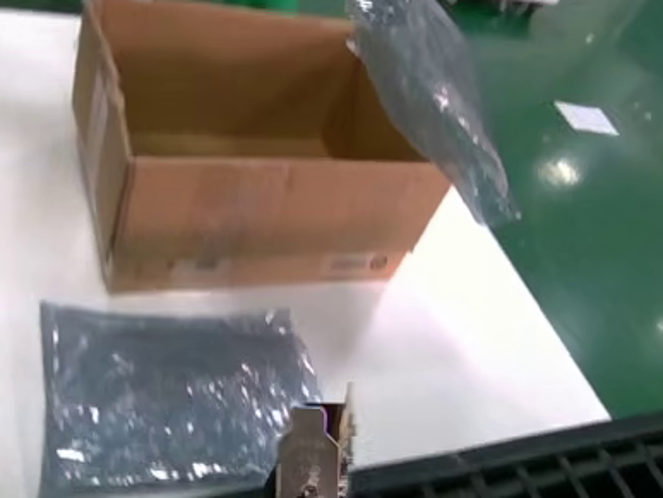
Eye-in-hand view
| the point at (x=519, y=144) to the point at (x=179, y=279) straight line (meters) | 2.17 |
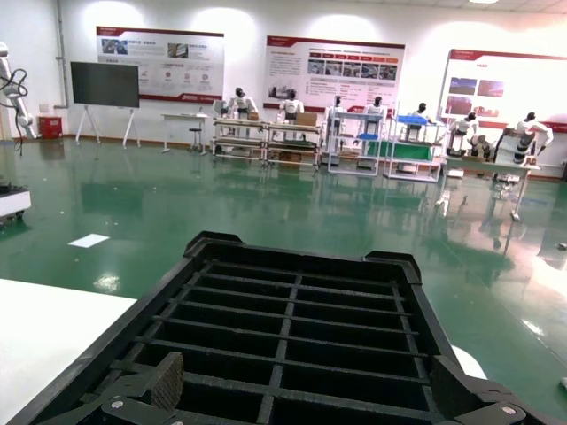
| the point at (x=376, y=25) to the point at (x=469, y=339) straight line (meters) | 5.56 |
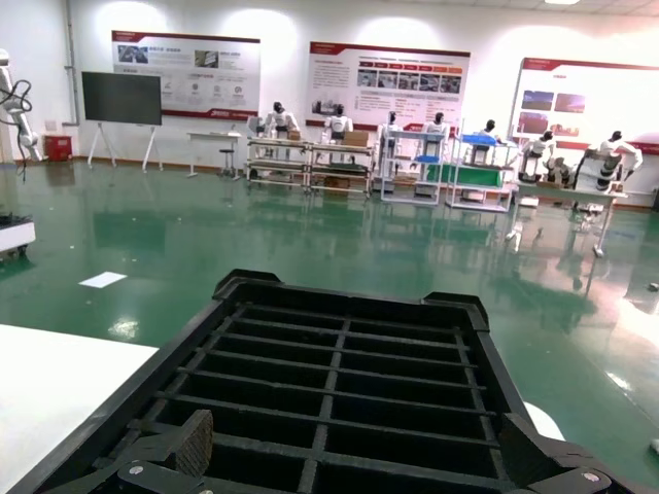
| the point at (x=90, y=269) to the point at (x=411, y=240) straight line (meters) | 2.79 |
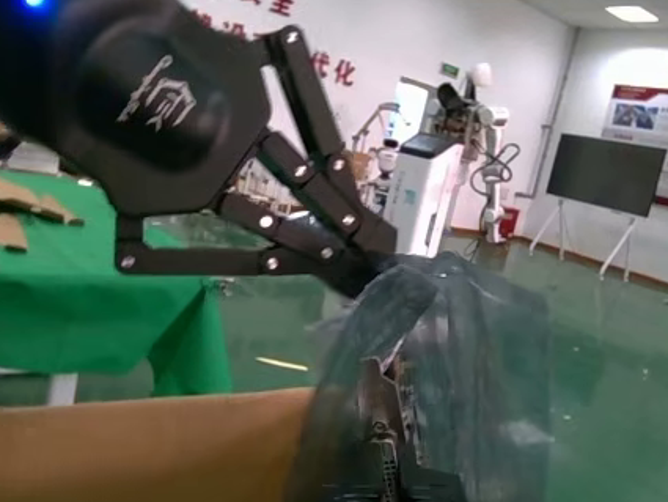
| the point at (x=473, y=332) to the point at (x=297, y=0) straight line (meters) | 6.31 |
